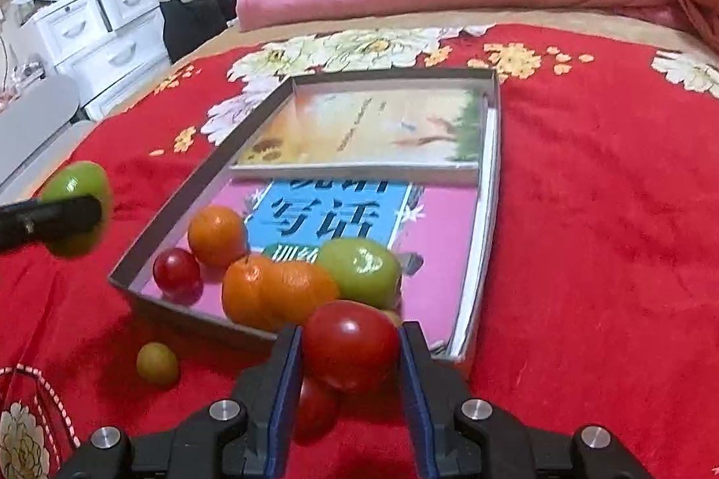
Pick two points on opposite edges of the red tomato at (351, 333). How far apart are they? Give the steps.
Real span ~ 2.6 cm
Endpoints: (340, 390), (358, 303)
Span in the image = sqrt((358 - 340)**2 + (390 - 303)**2) = 89 px
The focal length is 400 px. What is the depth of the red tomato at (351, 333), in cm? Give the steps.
Distance = focal length * real span / span in the image = 400 * 2.6 / 89 = 11.7 cm
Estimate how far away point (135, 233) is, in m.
0.328
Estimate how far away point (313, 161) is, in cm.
30.9
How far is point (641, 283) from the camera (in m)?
0.177
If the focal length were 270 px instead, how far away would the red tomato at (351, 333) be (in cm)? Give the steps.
Distance = focal length * real span / span in the image = 270 * 2.6 / 89 = 7.9 cm
